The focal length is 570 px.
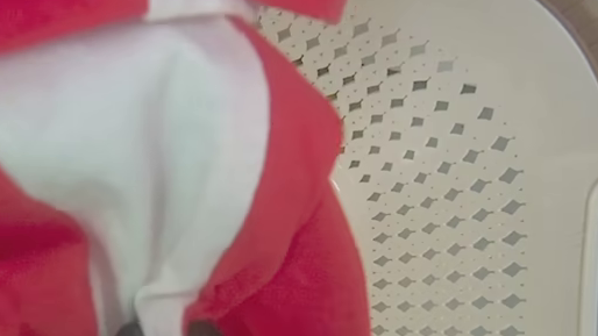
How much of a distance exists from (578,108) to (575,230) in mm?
37

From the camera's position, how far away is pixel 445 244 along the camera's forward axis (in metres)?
0.230

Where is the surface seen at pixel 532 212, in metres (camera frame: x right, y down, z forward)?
(0.076, 0.016, 0.208)

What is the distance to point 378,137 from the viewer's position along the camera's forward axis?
24.5cm

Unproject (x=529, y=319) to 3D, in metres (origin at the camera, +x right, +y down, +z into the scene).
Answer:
(0.075, 0.050, 0.201)

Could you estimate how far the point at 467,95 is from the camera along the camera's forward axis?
8.62 inches

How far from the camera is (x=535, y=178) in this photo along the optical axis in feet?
0.685

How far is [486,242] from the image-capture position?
0.719 ft

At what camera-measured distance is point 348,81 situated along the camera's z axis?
9.54 inches

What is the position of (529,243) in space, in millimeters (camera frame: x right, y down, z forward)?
(76, 26, 207)

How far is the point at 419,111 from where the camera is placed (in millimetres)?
232

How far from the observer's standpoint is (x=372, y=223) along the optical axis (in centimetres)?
25.4

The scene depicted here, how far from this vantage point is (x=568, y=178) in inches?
7.82
